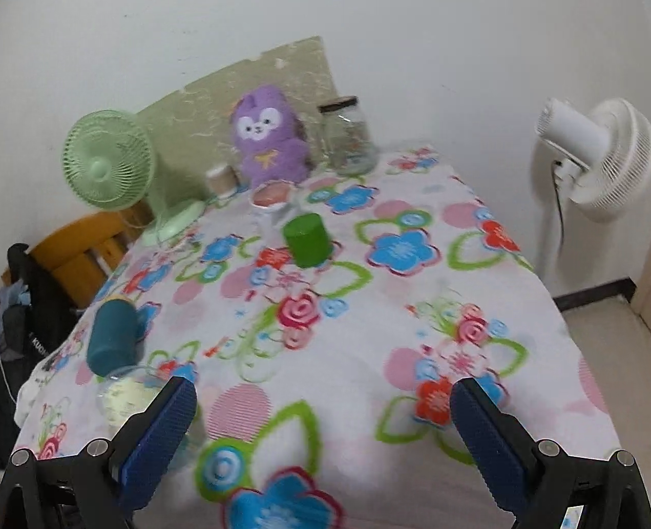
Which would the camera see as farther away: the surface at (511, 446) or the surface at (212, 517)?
Of the surface at (511, 446) and the surface at (212, 517), the more remote from the camera is the surface at (212, 517).
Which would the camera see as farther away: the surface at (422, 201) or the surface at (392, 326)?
Of the surface at (422, 201) and the surface at (392, 326), the more remote from the camera is the surface at (422, 201).
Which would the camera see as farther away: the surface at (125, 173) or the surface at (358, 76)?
Of the surface at (125, 173) and the surface at (358, 76), the more remote from the camera is the surface at (358, 76).
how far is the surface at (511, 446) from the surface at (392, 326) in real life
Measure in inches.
Going straight from the surface at (392, 326) to the surface at (511, 446) covers 7.9 inches.
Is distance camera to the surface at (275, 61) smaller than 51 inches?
yes
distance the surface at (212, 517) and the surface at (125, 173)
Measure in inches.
The distance separating the surface at (212, 517) and the surface at (125, 173) is roughly 22.4 inches.
